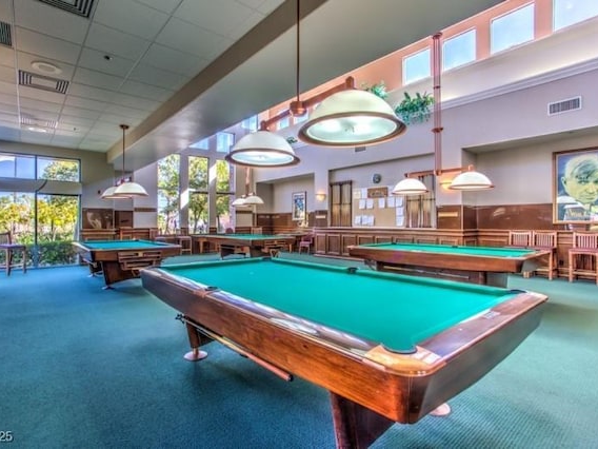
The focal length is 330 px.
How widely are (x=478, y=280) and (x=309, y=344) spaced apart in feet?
11.4

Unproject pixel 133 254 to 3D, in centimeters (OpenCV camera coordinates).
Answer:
(-259, 47, 509)

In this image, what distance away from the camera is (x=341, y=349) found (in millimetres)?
1083

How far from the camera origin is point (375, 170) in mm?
9458

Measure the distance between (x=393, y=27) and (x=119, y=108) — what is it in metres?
4.73

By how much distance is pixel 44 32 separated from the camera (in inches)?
129

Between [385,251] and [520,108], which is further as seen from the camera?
[520,108]

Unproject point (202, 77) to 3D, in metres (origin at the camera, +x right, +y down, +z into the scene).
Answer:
(-1.22, -1.85, 4.13)

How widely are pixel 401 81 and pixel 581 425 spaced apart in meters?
8.66

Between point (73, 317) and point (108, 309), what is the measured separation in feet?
1.43

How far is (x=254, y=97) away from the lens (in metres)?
4.20

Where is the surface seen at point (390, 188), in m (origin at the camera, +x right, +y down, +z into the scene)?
(2.49, -0.99, 9.09)

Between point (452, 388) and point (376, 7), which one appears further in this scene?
point (376, 7)

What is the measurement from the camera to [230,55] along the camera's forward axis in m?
3.58

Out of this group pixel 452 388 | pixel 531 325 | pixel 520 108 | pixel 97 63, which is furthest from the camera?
pixel 520 108

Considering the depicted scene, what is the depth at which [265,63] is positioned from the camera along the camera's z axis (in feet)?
10.8

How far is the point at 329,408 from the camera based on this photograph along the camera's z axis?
206 cm

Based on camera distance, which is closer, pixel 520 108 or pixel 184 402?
pixel 184 402

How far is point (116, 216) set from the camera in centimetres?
959

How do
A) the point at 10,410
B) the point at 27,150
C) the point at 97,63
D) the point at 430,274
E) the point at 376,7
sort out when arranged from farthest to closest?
the point at 27,150, the point at 430,274, the point at 97,63, the point at 376,7, the point at 10,410

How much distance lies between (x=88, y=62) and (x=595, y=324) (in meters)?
6.54

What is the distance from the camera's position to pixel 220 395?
219cm

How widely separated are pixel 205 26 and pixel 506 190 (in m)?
7.07
